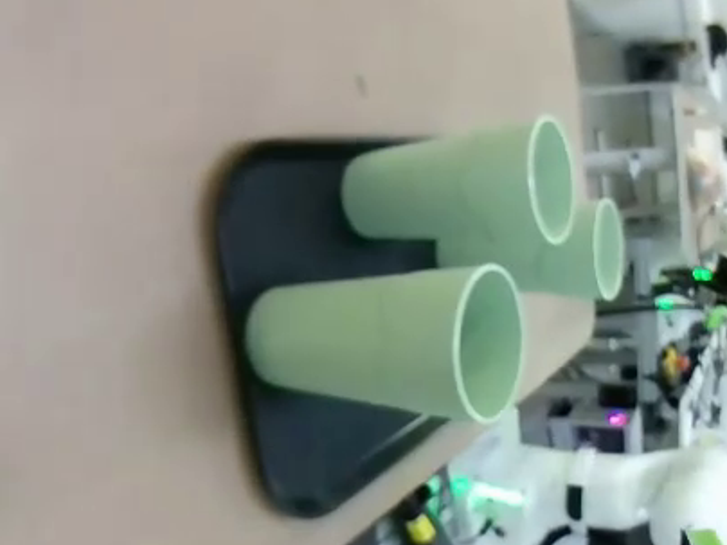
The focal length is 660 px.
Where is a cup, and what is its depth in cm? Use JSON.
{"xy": [430, 340], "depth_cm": 33.0}
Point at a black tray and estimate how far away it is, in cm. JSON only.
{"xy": [283, 229], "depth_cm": 43.1}
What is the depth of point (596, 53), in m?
3.95
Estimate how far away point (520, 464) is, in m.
0.98
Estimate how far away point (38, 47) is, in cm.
26.4
